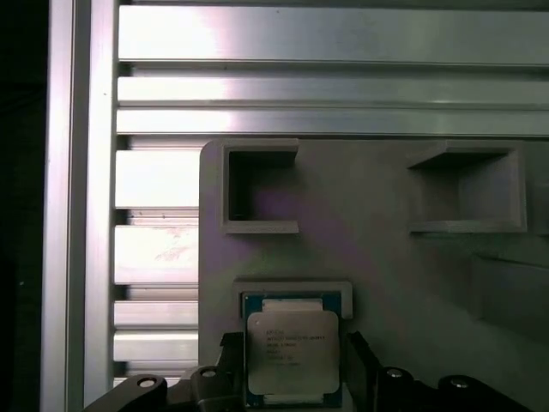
In camera coordinates, the spot at (x=275, y=106) has a depth of 185 mm.
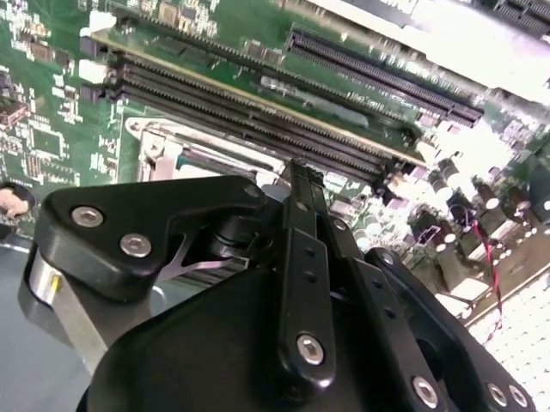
In camera coordinates, the spot at (x=145, y=336) has a depth of 59 mm.
